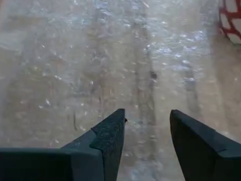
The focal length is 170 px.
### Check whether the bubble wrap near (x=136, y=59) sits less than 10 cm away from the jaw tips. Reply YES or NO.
YES

